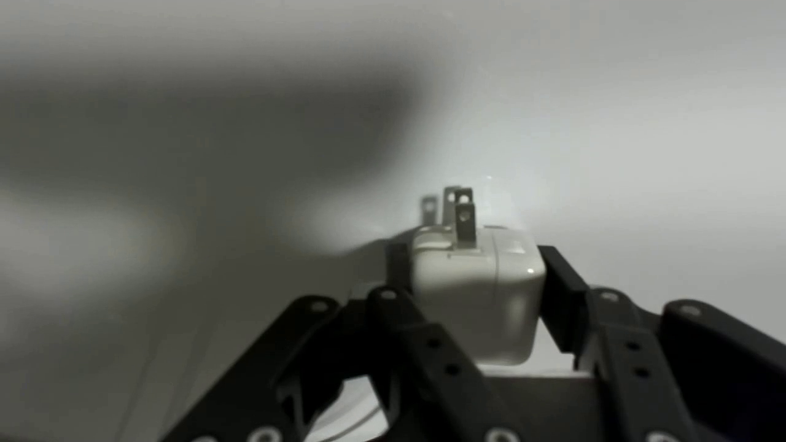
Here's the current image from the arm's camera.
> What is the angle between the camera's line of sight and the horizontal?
~56°
